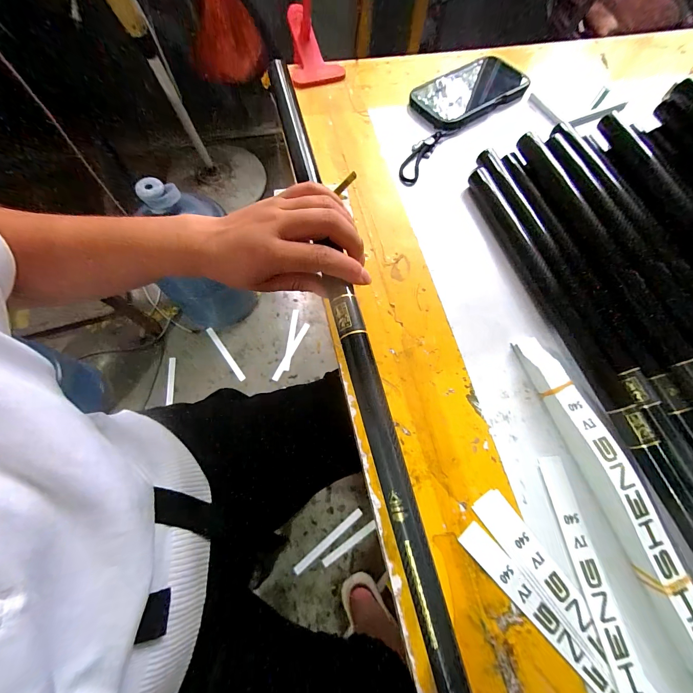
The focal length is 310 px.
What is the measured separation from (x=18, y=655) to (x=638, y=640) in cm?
38.3

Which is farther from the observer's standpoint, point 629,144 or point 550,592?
point 629,144

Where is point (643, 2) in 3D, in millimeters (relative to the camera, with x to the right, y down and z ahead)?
(976, -1130, 1034)

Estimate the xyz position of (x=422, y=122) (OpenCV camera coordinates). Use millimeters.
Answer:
(99, -290, 405)

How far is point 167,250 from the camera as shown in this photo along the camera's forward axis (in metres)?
0.258

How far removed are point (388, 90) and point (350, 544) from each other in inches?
38.03

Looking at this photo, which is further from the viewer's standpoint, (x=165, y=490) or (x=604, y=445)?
(x=165, y=490)

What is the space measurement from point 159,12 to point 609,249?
1.605 meters

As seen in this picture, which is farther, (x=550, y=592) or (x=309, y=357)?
(x=309, y=357)

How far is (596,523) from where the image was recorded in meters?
0.239

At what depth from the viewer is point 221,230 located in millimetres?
252

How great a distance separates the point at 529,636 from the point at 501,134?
0.531m

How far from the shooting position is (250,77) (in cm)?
114.9

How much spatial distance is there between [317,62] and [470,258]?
349mm

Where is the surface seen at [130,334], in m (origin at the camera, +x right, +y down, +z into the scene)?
(-0.701, -0.037, 1.016)

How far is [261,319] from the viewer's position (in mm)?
1072

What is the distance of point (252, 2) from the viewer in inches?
42.18

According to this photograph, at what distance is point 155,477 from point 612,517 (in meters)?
0.400

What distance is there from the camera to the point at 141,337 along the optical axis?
102.1 centimetres

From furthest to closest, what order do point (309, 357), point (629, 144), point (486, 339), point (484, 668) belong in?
point (309, 357), point (629, 144), point (486, 339), point (484, 668)

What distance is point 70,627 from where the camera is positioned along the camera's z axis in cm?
21.5

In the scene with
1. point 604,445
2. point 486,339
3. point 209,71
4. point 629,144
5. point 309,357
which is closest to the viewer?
point 604,445

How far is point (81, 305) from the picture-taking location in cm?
82.8
